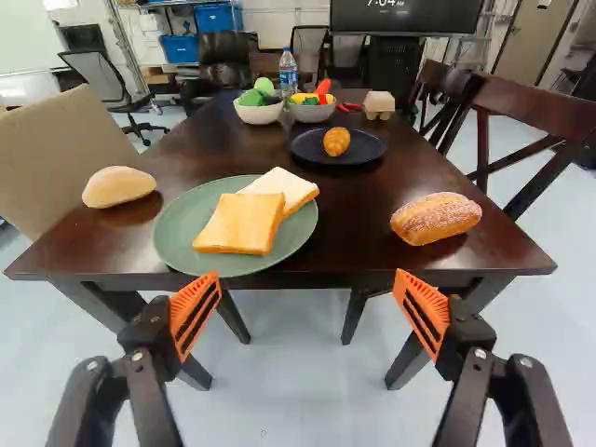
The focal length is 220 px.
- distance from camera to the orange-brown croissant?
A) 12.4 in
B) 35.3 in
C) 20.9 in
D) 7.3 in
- C
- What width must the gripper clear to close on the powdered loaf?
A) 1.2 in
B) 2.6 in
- B
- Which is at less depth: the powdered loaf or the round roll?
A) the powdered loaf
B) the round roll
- A
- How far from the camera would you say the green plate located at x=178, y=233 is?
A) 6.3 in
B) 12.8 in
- B
